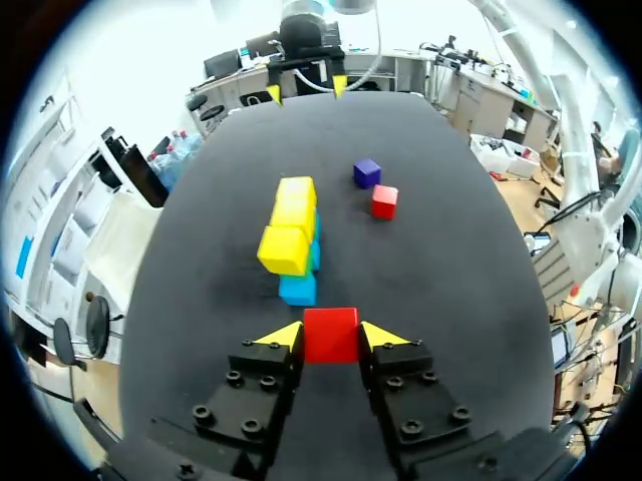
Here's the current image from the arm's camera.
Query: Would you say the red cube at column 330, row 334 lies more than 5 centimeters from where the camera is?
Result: Yes
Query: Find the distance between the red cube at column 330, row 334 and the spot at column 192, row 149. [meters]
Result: ~2.037 meters
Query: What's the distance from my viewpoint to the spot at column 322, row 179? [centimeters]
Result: ~33.4 centimeters
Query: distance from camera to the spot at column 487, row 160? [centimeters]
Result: ~134.4 centimeters
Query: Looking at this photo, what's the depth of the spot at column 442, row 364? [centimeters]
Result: ~17.4 centimeters
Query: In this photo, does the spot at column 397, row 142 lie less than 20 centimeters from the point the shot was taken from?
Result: No
